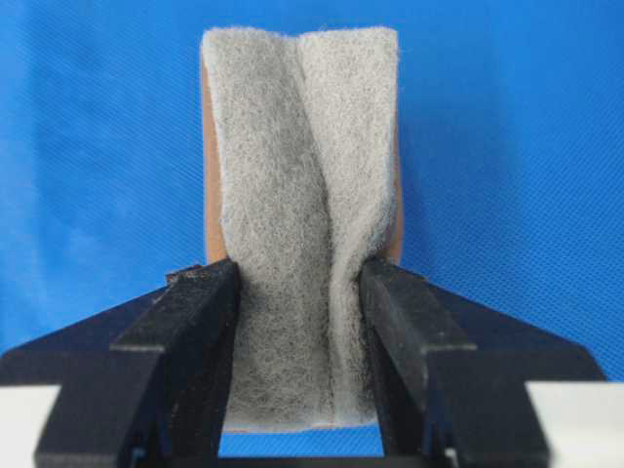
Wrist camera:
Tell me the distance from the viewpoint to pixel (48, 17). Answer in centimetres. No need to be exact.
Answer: 24 centimetres
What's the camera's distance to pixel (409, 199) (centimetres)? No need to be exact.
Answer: 22 centimetres
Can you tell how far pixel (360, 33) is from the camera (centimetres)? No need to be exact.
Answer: 16 centimetres
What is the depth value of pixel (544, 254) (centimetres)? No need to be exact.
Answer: 21 centimetres
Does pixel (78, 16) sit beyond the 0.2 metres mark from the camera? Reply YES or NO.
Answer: YES
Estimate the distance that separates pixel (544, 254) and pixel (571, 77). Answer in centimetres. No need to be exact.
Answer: 6 centimetres
